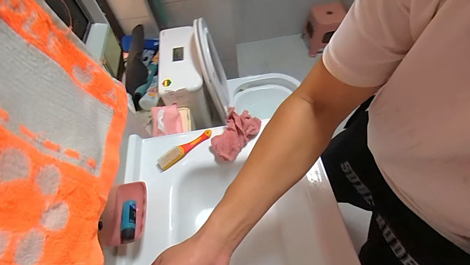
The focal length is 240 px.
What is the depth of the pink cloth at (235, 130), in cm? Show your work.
Opposite edges: (246, 110), (219, 159)
Real size parallel to the image plane: about 15.0 cm
Apparent size = sqrt((246 - 219)^2 + (159 - 110)^2) = 56 px
Distance = focal length * real size / apparent size = 240 * 15.0 / 56 = 64.3 cm
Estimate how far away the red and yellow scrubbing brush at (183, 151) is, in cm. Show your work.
Opposite edges: (158, 168), (210, 129)
Real size parallel to the image plane: about 18.1 cm
Apparent size = sqrt((210 - 158)^2 + (168 - 129)^2) = 65 px
Distance = focal length * real size / apparent size = 240 * 18.1 / 65 = 66.8 cm
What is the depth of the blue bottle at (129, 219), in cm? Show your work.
Opposite edges: (128, 200), (127, 243)
Real size parallel to the image plane: about 8.9 cm
Apparent size = sqrt((128 - 127)^2 + (243 - 200)^2) = 43 px
Distance = focal length * real size / apparent size = 240 * 8.9 / 43 = 49.7 cm
